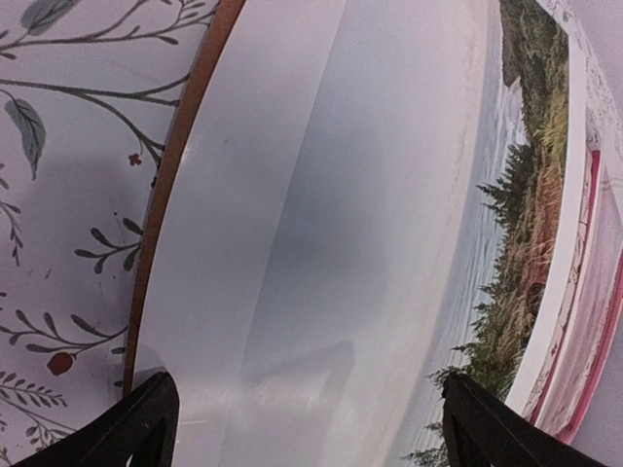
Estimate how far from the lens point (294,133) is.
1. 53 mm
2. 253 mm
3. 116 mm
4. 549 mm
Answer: 3
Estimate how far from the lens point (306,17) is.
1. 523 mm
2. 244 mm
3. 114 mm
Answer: 3
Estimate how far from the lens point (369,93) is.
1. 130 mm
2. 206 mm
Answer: 1
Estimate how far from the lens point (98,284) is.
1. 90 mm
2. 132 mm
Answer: 1
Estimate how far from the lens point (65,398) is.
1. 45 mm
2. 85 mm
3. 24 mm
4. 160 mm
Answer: 2
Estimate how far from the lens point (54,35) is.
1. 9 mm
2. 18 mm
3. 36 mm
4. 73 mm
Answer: 4
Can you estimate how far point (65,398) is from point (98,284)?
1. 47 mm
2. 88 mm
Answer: 1
